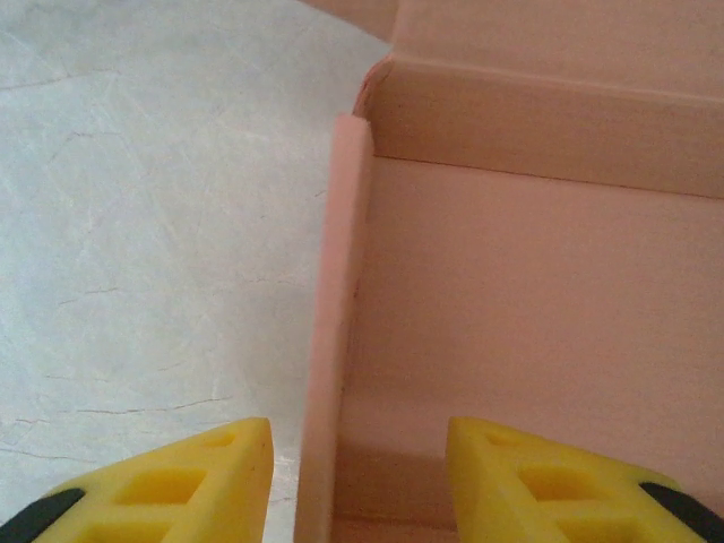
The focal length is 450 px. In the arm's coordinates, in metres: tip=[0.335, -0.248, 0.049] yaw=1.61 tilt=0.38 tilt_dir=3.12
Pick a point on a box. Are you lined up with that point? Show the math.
Box: pixel (522, 270)
Spot straight below the gripper: (355, 393)
Error right in the image ~ 0.044 m
Error up in the image ~ 0.033 m
Image right, in the arm's axes = (cos(yaw), sin(yaw)) = (cos(1.61), sin(1.61)) = (-0.039, 0.999)
Image up, in the arm's axes = (-sin(yaw), cos(yaw)) = (-0.999, -0.039)
Move = error right * image right + error up * image up = 0.044 * (-0.039, 0.999) + 0.033 * (-0.999, -0.039) = (-0.035, 0.043) m
New position = tip + move = (0.335, -0.248) + (-0.035, 0.043) = (0.300, -0.205) m
Length of the move = sqrt((-0.035)**2 + 0.043**2) = 0.055 m
Lined up (within 0.02 m)? 0.055 >= 0.02, so no
